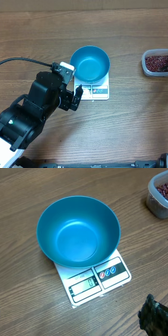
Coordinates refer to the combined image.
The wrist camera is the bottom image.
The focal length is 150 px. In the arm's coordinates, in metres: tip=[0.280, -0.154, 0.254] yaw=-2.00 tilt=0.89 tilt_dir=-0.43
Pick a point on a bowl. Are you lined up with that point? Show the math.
Bowl: at (78, 231)
Spot straight below the gripper: (72, 317)
Offset right in the image: about 0.016 m
Offset up in the image: about 0.194 m
Image right, in the arm's axes = (cos(yaw), sin(yaw)) = (cos(-2.00), sin(-2.00)) = (-0.416, -0.909)
Image up, in the arm's axes = (-sin(yaw), cos(yaw)) = (0.909, -0.416)
Move = offset right * image right + offset up * image up = 0.016 * (-0.416, -0.909) + 0.194 * (0.909, -0.416) = (0.170, -0.095) m
Goal = tip + move = (0.280, -0.154) + (0.170, -0.095) = (0.450, -0.249) m
Length of the move = sqrt(0.170^2 + (-0.095)^2) = 0.195 m
Lined up (within 0.02 m)? 0.195 >= 0.02, so no
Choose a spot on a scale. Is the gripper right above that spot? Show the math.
Scale: at (102, 280)
Spot straight below the gripper: (72, 317)
Offset right in the image: about 0.068 m
Offset up in the image: about 0.079 m
Image right, in the arm's axes = (cos(yaw), sin(yaw)) = (cos(-2.00), sin(-2.00)) = (-0.416, -0.909)
Image up, in the arm's axes = (-sin(yaw), cos(yaw)) = (0.909, -0.416)
Move = offset right * image right + offset up * image up = 0.068 * (-0.416, -0.909) + 0.079 * (0.909, -0.416) = (0.044, -0.095) m
Goal = tip + move = (0.280, -0.154) + (0.044, -0.095) = (0.324, -0.249) m
Length of the move = sqrt(0.044^2 + (-0.095)^2) = 0.105 m
Lined up (within 0.02 m)? 0.105 >= 0.02, so no
